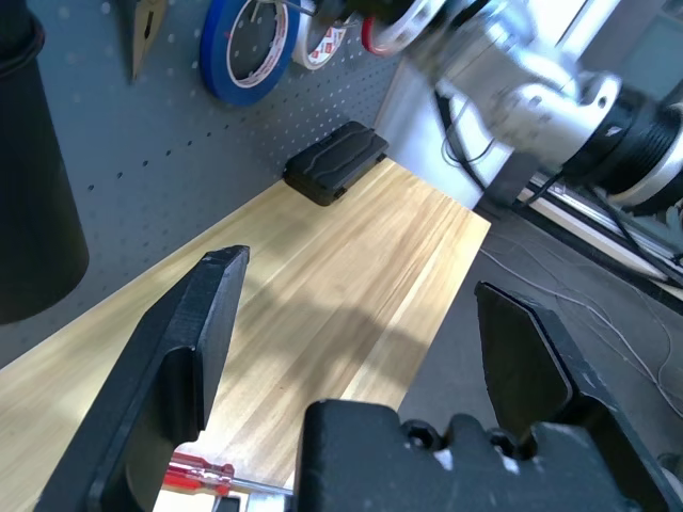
* **farther from lens, the point at [114, 110] or the point at [451, 330]:** the point at [451, 330]
* **depth difference (the point at [20, 351] farther than the point at [146, 74]):** 0.057 m
* **the point at [673, 21] to the point at [425, 59] depth separation:** 1.074 m
* **the point at [586, 177] depth (from camera):** 0.276 m
* **Euclidean distance the point at [425, 59] to the point at [146, 74]:** 0.188 m
